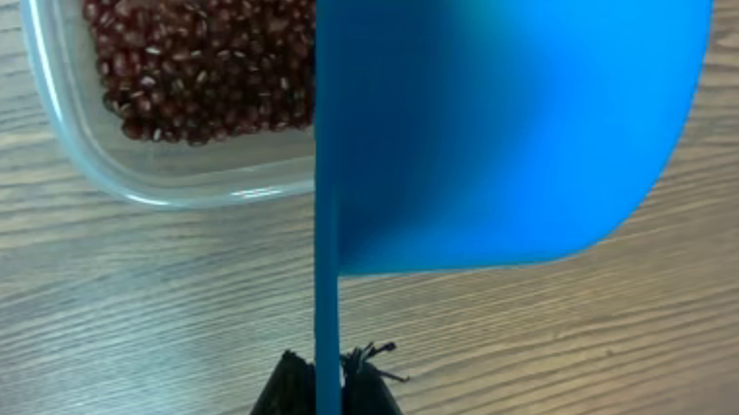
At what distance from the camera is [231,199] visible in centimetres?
23.4

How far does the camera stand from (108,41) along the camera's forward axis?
8.85 inches

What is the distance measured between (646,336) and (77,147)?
13.87 inches

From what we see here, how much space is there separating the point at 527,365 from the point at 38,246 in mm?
278

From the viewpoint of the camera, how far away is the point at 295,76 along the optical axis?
26.0 cm

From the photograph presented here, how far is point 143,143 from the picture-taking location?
23.7 cm

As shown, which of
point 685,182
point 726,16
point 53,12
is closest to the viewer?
point 53,12

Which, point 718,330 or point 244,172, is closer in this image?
point 244,172

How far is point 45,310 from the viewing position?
29.5 centimetres

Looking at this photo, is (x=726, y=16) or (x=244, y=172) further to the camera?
(x=726, y=16)

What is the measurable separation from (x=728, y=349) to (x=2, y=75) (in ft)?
1.487

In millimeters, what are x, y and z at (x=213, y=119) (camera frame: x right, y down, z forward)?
(-63, -36, 252)

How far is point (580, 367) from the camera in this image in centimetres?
40.1

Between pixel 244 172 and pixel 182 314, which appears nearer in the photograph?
pixel 244 172

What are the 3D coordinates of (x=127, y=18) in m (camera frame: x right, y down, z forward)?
(-0.090, -0.070, 0.226)

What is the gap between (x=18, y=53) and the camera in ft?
0.827

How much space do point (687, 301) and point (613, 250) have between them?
7.3 cm

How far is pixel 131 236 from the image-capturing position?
0.965ft

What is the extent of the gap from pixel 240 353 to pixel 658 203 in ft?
0.820

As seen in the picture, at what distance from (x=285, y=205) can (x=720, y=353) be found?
31.3cm

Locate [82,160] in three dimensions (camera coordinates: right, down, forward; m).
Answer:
(-0.095, -0.016, 0.205)

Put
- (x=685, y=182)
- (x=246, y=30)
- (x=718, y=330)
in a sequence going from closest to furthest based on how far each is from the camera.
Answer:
(x=246, y=30) < (x=685, y=182) < (x=718, y=330)

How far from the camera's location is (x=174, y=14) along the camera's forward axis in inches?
9.13
